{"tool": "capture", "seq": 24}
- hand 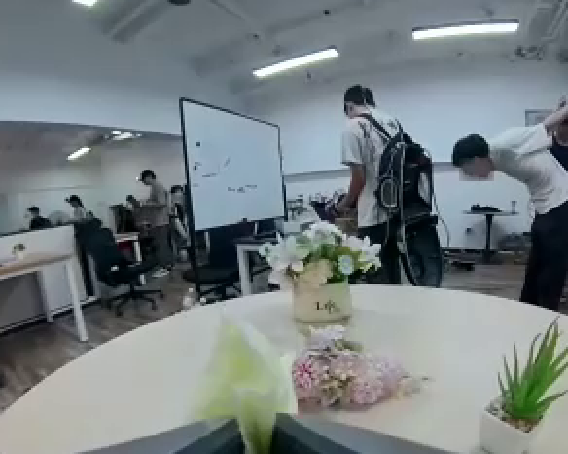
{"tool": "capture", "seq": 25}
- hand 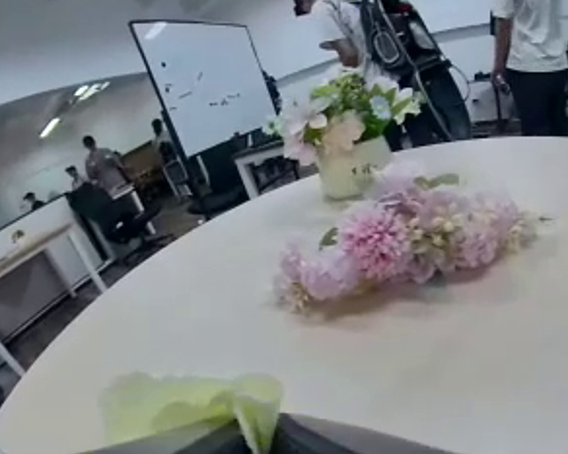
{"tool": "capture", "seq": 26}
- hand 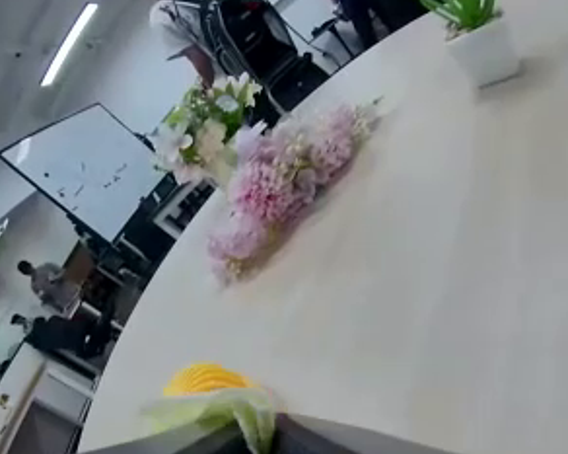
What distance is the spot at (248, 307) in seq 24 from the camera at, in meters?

0.70 m.

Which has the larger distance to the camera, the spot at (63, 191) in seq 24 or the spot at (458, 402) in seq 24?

The spot at (63, 191) in seq 24.

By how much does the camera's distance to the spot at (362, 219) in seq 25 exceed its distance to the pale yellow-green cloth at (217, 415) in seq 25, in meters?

0.12 m.

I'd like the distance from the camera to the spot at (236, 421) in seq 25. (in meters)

0.09 m.

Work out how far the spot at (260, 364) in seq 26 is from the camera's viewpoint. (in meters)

0.17 m.

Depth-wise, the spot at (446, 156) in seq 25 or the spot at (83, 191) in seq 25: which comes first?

The spot at (446, 156) in seq 25.

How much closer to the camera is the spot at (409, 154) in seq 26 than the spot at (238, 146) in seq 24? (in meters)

2.22 m.

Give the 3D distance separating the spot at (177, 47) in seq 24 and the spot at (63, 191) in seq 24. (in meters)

2.89 m.

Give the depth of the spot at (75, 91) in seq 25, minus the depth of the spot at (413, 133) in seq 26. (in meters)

3.05 m.

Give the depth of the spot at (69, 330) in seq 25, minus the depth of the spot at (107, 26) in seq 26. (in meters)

-3.46 m.

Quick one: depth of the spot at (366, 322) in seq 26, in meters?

0.14 m.

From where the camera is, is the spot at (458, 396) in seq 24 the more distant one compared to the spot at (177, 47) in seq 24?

No.

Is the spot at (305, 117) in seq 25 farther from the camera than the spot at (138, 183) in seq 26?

No.

